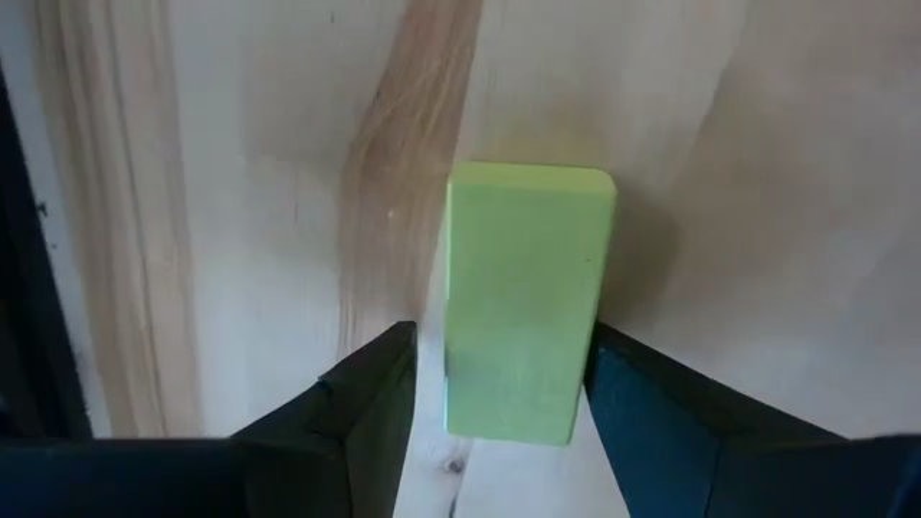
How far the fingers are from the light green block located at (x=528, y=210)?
4.0 centimetres

